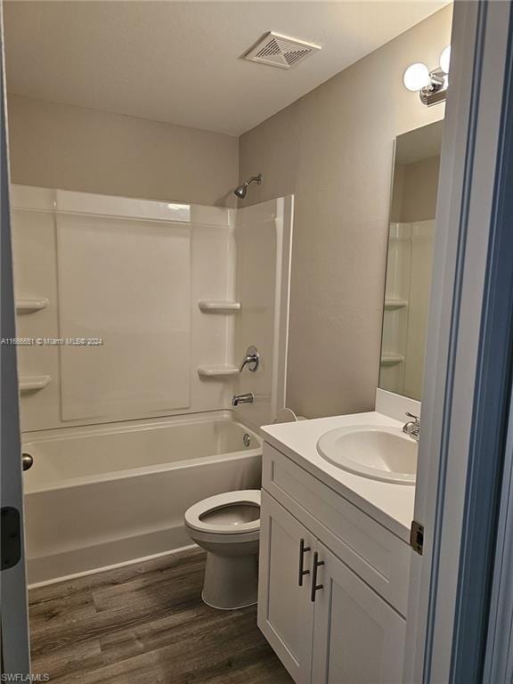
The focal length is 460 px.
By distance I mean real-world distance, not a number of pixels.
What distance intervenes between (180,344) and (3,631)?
8.31 feet

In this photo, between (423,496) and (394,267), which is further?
(394,267)

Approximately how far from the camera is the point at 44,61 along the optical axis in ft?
7.18

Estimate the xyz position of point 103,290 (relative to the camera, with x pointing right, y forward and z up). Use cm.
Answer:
(-97, 291, 32)

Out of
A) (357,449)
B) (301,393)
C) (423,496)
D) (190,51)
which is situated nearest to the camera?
(423,496)

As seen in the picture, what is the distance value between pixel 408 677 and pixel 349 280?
5.15 ft

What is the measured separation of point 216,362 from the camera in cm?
334

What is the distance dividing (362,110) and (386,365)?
113 centimetres

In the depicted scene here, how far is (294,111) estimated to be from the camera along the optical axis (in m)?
2.57

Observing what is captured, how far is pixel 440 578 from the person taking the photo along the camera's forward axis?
0.84 m

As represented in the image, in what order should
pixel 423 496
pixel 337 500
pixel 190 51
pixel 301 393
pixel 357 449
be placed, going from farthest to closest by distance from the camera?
pixel 301 393 > pixel 190 51 > pixel 357 449 > pixel 337 500 > pixel 423 496

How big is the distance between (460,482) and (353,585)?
0.64 metres

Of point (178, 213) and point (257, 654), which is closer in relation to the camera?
point (257, 654)

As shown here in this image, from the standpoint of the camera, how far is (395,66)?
6.10 ft

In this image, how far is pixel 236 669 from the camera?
69.0 inches

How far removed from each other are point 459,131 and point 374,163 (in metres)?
1.30

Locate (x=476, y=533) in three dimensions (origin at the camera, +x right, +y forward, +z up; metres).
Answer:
(0.39, 0.80, -0.33)

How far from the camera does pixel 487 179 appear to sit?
0.73 metres

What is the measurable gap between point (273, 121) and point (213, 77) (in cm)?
59

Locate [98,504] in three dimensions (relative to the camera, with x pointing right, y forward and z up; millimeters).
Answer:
(-800, 2320, -822)

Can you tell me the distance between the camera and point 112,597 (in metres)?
2.15

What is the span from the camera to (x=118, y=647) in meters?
1.84

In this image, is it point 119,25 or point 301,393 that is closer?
point 119,25
